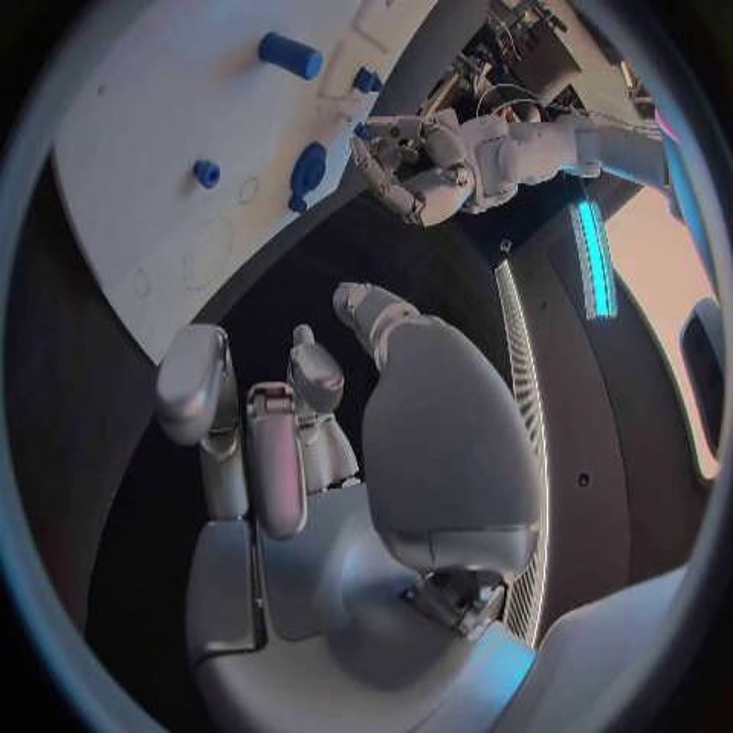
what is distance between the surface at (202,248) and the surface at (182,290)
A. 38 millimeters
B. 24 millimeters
A
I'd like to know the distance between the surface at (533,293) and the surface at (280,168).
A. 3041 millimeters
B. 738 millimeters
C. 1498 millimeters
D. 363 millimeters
A
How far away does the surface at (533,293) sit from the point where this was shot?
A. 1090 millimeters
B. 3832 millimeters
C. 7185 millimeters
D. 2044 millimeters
D
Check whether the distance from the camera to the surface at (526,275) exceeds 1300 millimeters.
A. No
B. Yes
B
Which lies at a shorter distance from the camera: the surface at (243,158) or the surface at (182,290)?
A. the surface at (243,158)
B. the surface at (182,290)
A
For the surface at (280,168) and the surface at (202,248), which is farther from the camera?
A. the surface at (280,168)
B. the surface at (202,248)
A
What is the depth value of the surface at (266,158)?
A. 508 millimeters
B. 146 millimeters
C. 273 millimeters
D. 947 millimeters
B
